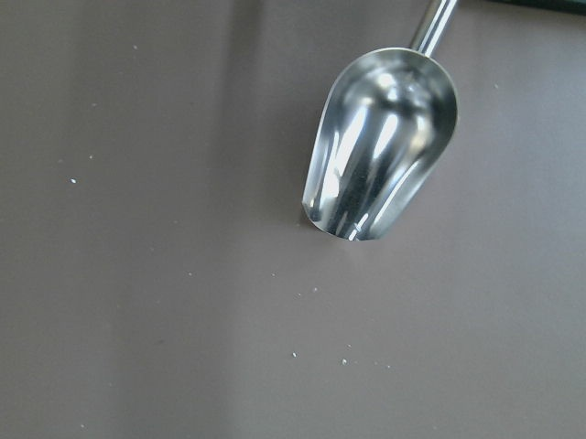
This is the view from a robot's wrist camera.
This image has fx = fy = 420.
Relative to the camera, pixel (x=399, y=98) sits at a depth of 32 centimetres.
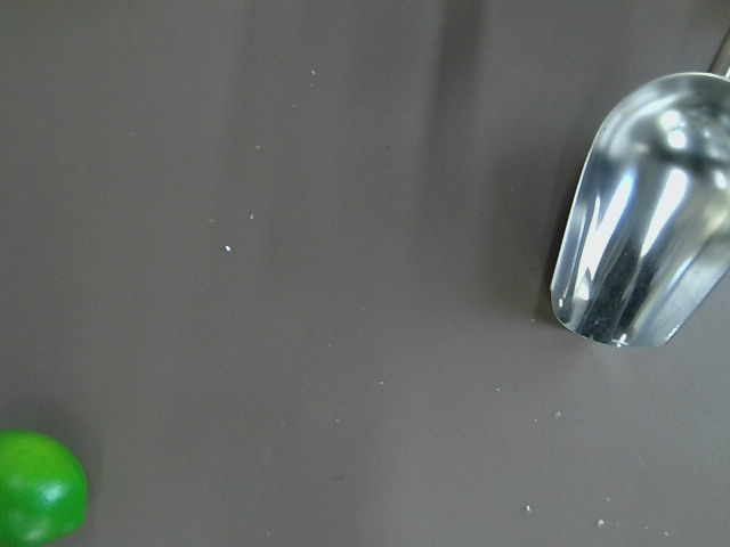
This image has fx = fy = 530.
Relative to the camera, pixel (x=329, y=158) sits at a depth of 31 centimetres.
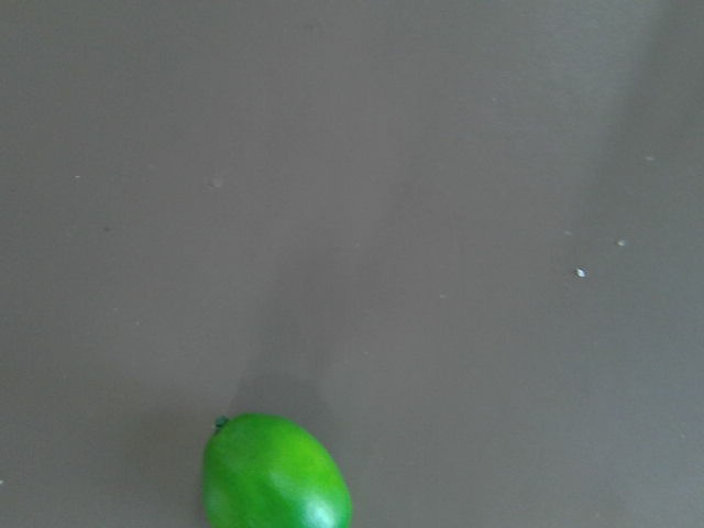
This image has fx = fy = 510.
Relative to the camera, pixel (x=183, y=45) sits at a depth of 26 centimetres.
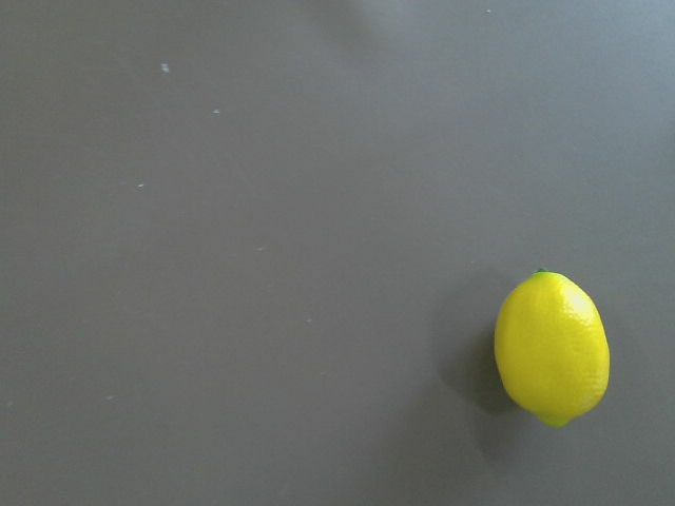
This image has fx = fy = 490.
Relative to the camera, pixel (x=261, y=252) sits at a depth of 33 centimetres.
